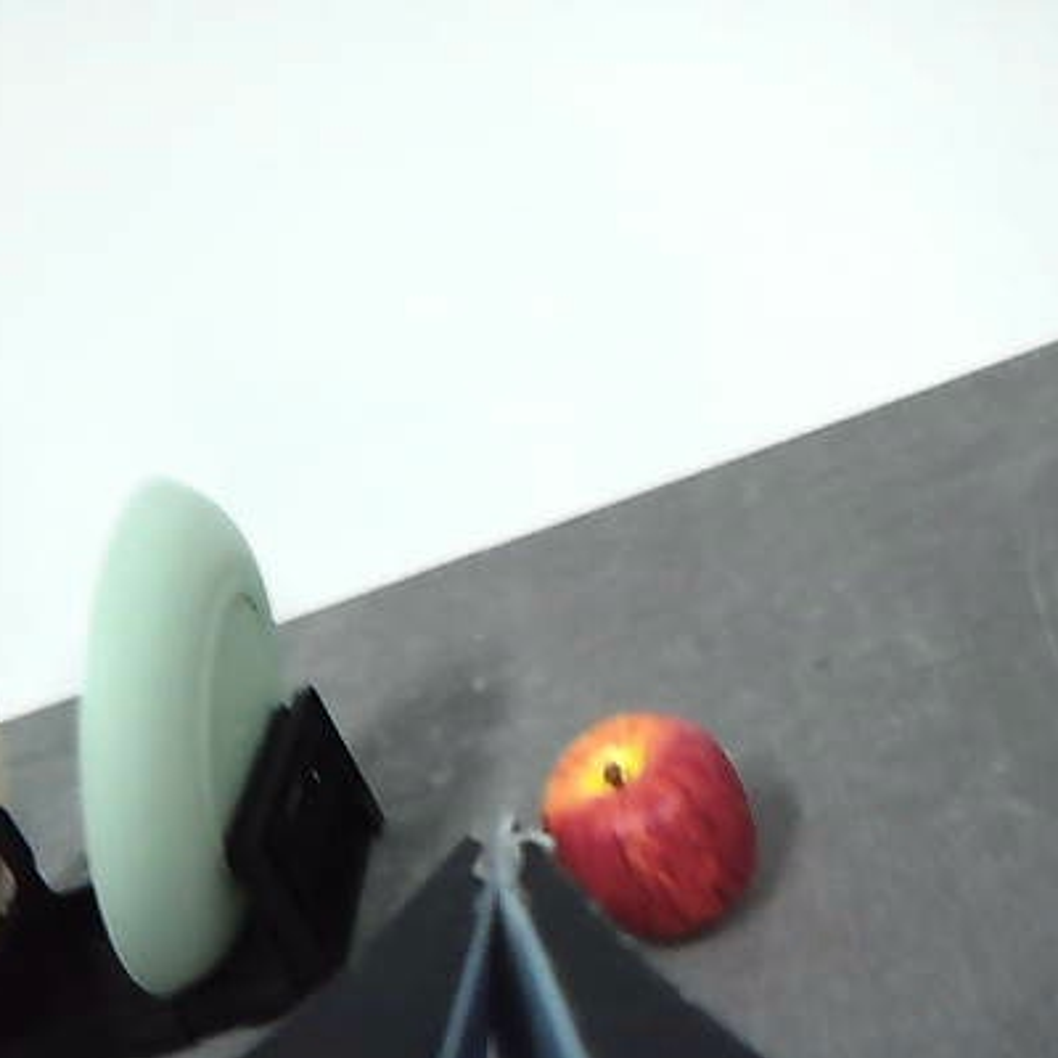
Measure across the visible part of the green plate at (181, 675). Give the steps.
Physical size: about 18.0 cm
Opposite edges: (145, 986), (206, 501)
Size in pixels = sqrt((206 - 145)^2 + (986 - 501)^2) = 489 px
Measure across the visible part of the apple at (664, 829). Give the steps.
Physical size: about 7.8 cm
Opposite edges: (574, 739), (735, 900)
Size in pixels = sqrt((735 - 574)^2 + (900 - 739)^2) = 228 px
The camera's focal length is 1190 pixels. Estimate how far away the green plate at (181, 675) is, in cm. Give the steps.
Distance = focal length * physical size / size in pixels = 1190 * 18.0 / 489 = 43.8 cm
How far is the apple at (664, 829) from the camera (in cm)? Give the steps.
Distance = focal length * physical size / size in pixels = 1190 * 7.8 / 228 = 40.7 cm
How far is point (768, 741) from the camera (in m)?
0.50
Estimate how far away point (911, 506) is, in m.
0.63
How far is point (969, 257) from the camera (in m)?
0.72
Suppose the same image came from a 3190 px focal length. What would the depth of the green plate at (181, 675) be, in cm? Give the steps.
Distance = focal length * physical size / size in pixels = 3190 * 18.0 / 489 = 117.4 cm
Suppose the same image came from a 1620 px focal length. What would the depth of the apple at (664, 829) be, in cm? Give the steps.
Distance = focal length * physical size / size in pixels = 1620 * 7.8 / 228 = 55.4 cm
